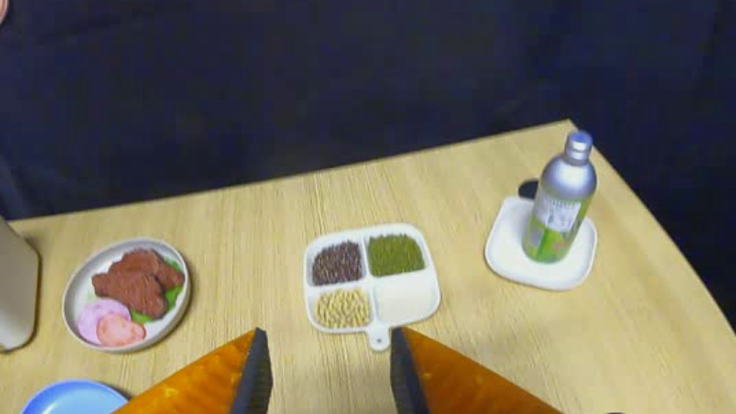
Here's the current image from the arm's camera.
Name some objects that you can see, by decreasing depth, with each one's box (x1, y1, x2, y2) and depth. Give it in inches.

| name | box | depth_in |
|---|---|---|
| round food plate | [63, 238, 194, 353] | 21.2 |
| brown fried meat | [92, 270, 166, 318] | 20.3 |
| white divided tray | [301, 223, 441, 351] | 18.2 |
| silver green bottle | [522, 131, 597, 263] | 15.1 |

